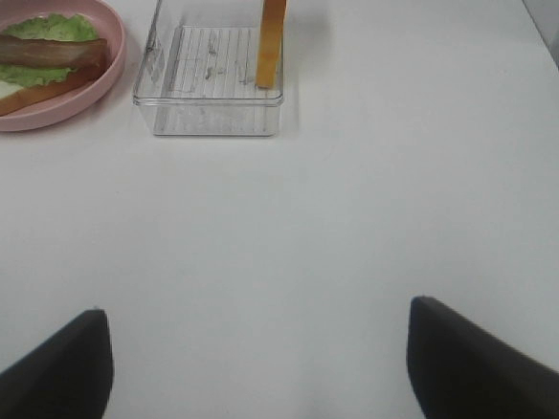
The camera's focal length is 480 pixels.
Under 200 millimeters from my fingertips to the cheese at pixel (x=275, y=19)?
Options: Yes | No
No
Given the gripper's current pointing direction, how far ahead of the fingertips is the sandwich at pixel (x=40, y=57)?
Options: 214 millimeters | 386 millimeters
386 millimeters
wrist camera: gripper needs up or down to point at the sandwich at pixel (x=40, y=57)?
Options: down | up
up
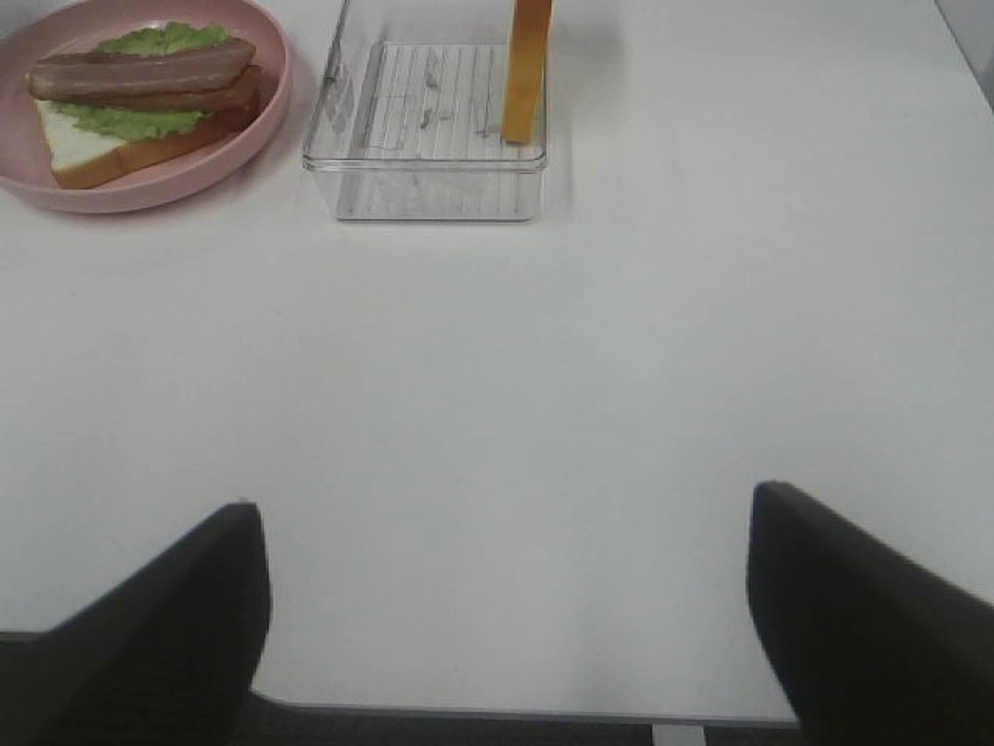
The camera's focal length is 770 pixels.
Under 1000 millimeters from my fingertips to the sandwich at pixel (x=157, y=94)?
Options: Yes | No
Yes
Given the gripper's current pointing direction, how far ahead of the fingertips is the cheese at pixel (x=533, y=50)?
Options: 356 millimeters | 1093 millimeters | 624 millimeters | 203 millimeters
356 millimeters
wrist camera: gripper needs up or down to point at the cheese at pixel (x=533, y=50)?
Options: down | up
up
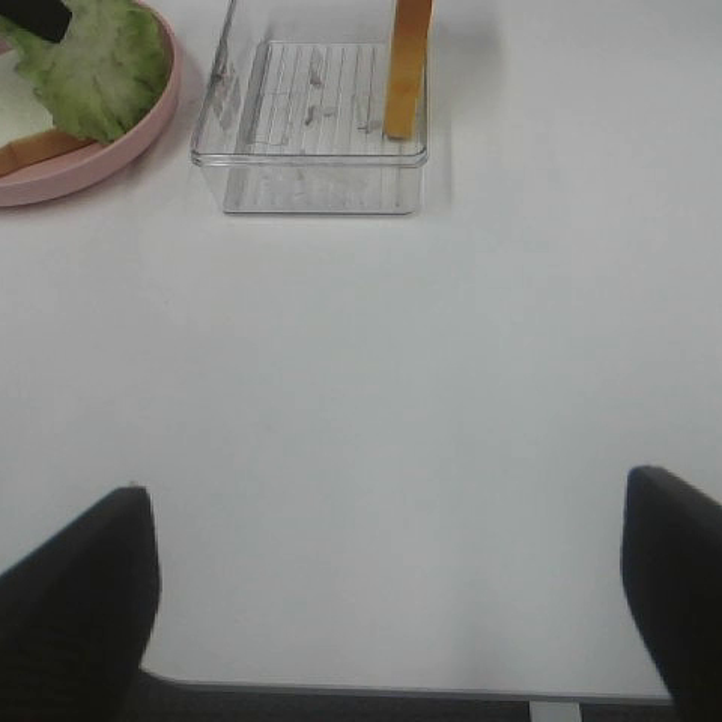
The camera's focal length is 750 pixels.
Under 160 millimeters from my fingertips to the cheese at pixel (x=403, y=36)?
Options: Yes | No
No
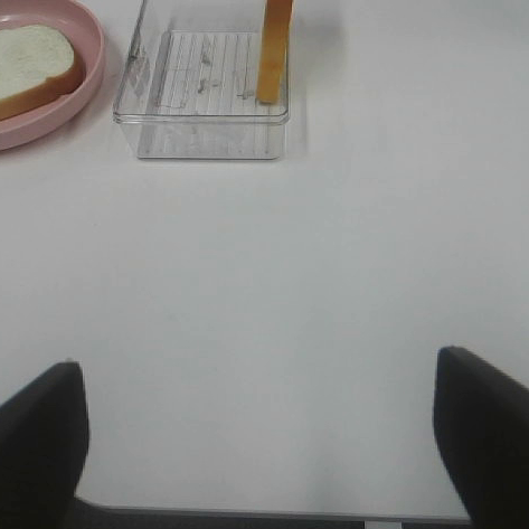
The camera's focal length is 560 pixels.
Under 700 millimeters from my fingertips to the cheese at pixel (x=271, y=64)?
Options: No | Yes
Yes
